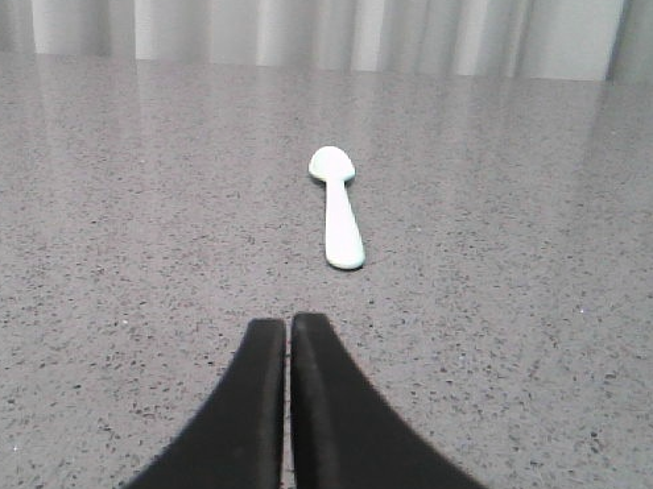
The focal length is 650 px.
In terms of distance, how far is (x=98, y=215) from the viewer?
401mm

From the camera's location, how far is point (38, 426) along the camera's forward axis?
0.249m

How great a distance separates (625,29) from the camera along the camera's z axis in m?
0.811

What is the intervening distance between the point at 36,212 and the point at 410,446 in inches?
14.61

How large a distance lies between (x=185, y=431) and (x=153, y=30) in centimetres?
74.9

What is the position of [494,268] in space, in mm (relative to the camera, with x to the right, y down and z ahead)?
(94, 13, 384)

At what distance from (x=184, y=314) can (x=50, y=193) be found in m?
0.167

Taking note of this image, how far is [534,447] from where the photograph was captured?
0.265m

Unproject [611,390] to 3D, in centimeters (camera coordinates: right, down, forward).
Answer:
(12.1, 6.2, 29.9)

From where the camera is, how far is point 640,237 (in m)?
0.433

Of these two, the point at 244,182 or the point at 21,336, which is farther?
the point at 244,182

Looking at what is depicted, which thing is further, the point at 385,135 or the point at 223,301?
the point at 385,135

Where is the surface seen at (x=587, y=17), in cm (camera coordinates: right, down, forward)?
(30.5, -26.7, 78.7)

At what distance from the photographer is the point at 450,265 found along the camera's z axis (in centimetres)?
38.2

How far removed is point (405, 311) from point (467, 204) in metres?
0.148

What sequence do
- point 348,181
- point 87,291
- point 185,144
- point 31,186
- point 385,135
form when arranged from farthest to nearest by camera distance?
point 385,135, point 185,144, point 348,181, point 31,186, point 87,291

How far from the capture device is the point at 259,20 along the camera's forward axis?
0.757 meters

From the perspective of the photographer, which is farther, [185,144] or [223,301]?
[185,144]

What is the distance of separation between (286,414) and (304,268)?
14.2 cm

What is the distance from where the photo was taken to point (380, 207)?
44.4 centimetres

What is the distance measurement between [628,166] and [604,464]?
351 mm

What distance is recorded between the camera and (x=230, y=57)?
2.616ft

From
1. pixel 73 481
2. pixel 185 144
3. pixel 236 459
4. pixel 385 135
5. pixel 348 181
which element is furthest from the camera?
pixel 385 135
